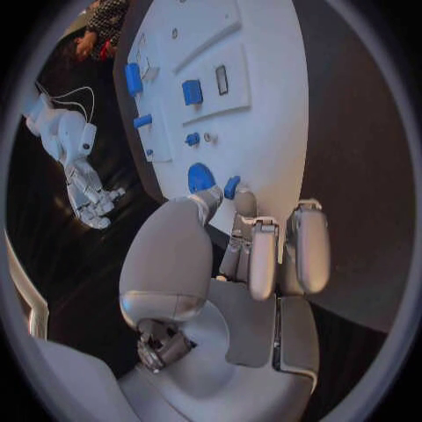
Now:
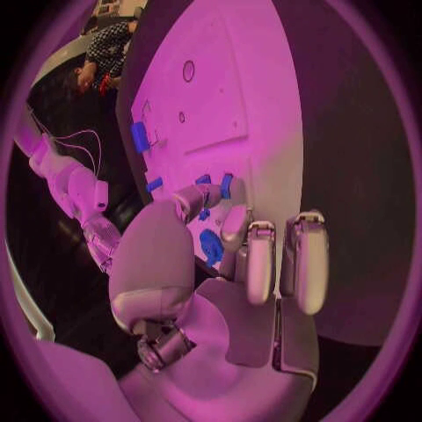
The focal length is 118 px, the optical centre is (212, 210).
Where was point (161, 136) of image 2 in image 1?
[153, 64]
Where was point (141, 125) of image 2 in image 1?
[136, 65]
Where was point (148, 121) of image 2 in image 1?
[141, 56]
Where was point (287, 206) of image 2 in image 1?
[293, 90]
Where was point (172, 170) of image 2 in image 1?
[162, 100]
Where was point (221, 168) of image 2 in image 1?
[212, 66]
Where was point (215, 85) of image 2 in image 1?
out of view
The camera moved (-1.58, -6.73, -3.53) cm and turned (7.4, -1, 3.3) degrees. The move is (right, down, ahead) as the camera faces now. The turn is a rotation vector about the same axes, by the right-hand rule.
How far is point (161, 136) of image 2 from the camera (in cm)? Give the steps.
Same point in image 1: (153, 64)
Lens distortion: too large to triangulate
Depth: about 18.5 cm
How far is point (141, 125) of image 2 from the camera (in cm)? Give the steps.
Same point in image 1: (136, 65)
Lens distortion: too large to triangulate
Depth: about 22.5 cm
